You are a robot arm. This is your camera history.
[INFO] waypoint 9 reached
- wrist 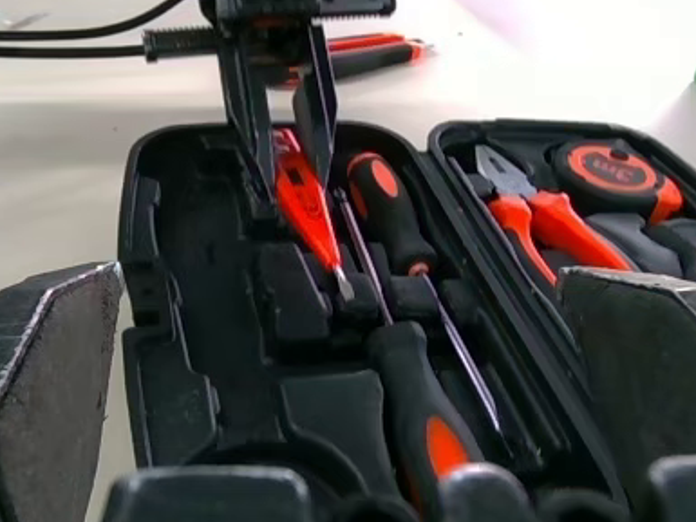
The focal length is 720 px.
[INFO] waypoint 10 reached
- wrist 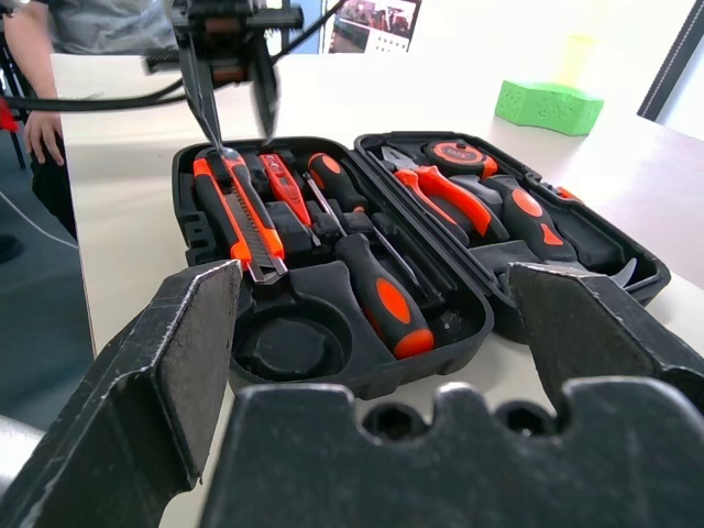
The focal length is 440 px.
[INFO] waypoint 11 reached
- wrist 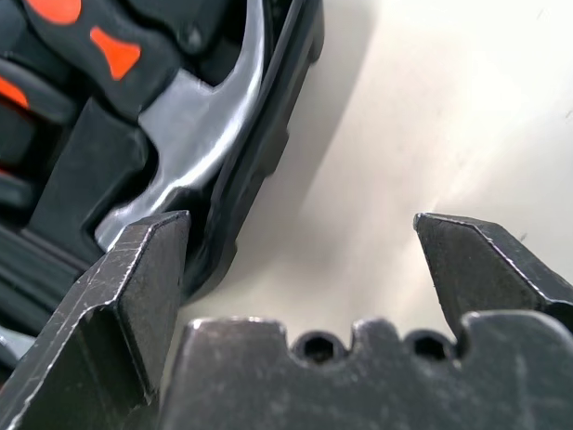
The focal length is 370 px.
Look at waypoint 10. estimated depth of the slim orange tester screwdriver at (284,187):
312 millimeters
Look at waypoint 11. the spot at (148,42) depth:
111 millimeters
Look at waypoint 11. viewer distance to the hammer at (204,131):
107 millimeters
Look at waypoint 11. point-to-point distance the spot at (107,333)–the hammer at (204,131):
65 millimeters
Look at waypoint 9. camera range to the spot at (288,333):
257 millimeters
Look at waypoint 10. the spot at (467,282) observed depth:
243 millimeters
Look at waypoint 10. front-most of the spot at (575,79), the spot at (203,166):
The spot at (203,166)
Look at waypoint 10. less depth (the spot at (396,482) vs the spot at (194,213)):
The spot at (396,482)
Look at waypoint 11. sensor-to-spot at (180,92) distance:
111 millimeters
